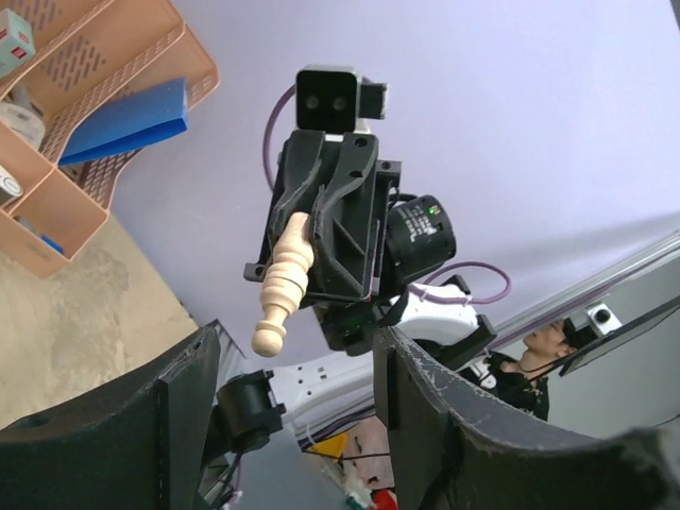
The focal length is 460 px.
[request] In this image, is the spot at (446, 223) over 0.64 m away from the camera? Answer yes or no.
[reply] no
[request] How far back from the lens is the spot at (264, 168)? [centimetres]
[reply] 78.8
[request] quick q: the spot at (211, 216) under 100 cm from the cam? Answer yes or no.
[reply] yes
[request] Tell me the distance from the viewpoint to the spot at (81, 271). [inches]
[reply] 23.7
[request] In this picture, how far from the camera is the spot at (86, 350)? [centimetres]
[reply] 53.8
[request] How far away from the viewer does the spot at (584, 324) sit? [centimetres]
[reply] 85.8
